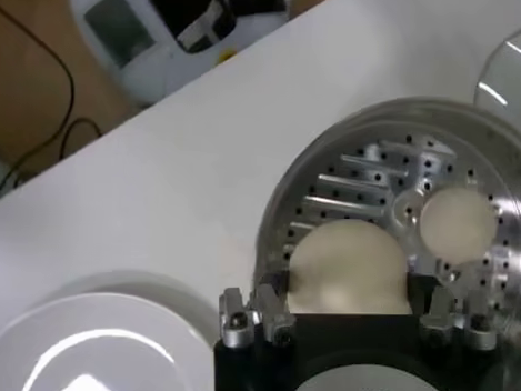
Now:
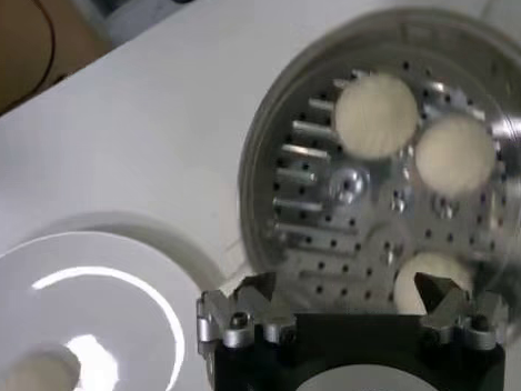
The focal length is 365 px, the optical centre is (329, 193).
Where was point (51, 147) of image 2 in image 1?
[71, 210]
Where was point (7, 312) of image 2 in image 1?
[20, 375]
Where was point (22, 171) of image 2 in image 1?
[42, 234]
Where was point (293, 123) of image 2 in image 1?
[303, 196]
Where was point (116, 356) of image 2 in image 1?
out of view
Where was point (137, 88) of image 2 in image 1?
[153, 153]
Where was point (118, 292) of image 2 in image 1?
[130, 352]
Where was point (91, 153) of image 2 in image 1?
[108, 216]
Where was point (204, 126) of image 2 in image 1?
[216, 187]
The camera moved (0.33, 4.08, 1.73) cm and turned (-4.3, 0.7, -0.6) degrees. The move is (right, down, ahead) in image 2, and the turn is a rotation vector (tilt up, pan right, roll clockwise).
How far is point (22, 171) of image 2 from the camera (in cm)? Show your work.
In image 1: (42, 234)
Lens distortion: small
With the camera's turn undone = (42, 234) rotated by (4.3, -0.7, 0.6) degrees = (36, 204)
Disparity in y = 204 - 171 = 33 px
Pixels from centre = 204 - 193 = 11 px
Depth = (focal length * move down - pixels from centre * move ahead) / disparity = (365 * 4.08 - 11 * 1.73) / 33 = (1489.2 - 19.03) / 33 = 1470.17 / 33 = 44.6 cm
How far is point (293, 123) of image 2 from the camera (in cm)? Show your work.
In image 1: (303, 196)
Lens distortion: small
With the camera's turn undone = (303, 196) rotated by (4.3, -0.7, 0.6) degrees = (299, 168)
Disparity in y = 168 - 123 = 45 px
Pixels from centre = 168 - 193 = -25 px
Depth = (focal length * move down - pixels from centre * move ahead) / disparity = (365 * 4.08 - (-25) * 1.73) / 45 = (1489.2 - (-43.25)) / 45 = 1532.45 / 45 = 34.1 cm
